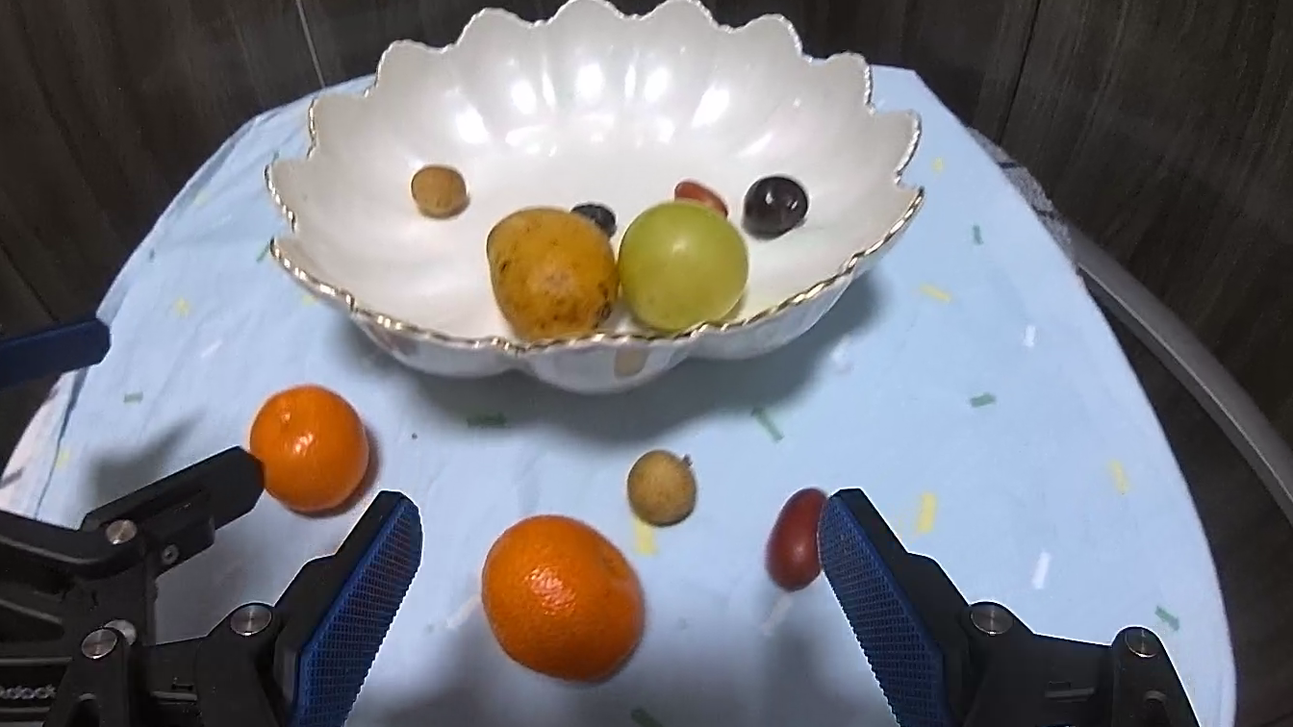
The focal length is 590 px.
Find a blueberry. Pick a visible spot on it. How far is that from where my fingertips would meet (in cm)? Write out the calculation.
Where the fingertips would meet: at (623, 497), depth ≈ 12.9 cm
Blueberry: at (773, 203), depth ≈ 24.7 cm
Forward = object depth − fingertip depth = 24.7 − 12.9 = 11.8 cm
Right of the fingertips ≈ 6.6 cm
Down from the fingertips ≈ -9.3 cm
Total distance = √(forward² + right² + down²) = √(11.8² + 6.6² + (-9.3)²) = 16.4 cm
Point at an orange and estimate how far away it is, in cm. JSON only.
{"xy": [559, 589], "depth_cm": 13.3}
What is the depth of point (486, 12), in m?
0.32
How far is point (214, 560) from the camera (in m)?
0.17
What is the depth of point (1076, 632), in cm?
13.5
